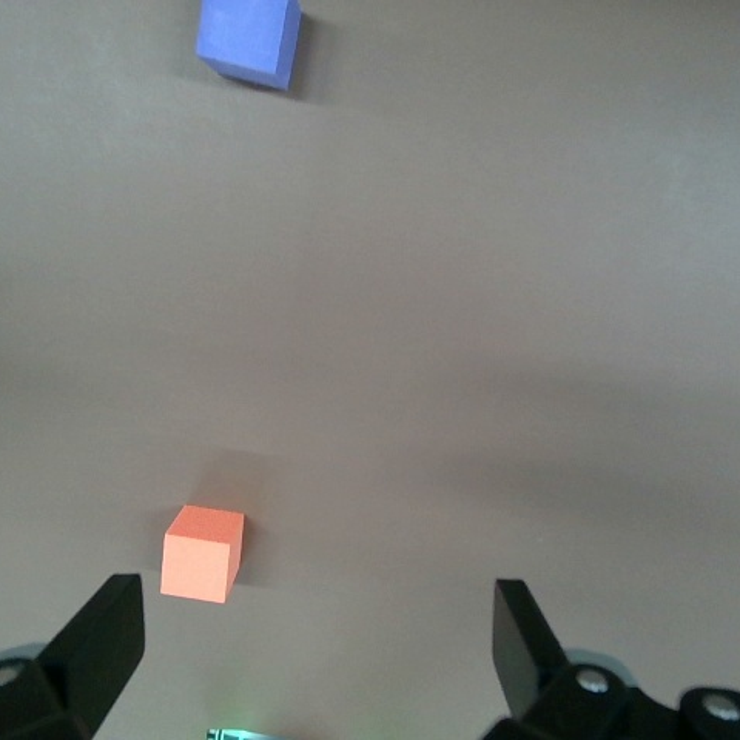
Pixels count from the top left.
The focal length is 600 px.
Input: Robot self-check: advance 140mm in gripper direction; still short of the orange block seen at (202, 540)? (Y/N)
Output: Y
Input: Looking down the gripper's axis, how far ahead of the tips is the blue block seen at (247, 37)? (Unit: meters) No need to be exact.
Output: Around 0.30m
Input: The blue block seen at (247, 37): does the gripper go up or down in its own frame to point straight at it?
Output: Up
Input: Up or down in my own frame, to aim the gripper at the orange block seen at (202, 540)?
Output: Down
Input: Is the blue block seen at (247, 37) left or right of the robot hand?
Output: Left
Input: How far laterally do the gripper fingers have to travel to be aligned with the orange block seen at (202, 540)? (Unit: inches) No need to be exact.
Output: Left: 5in
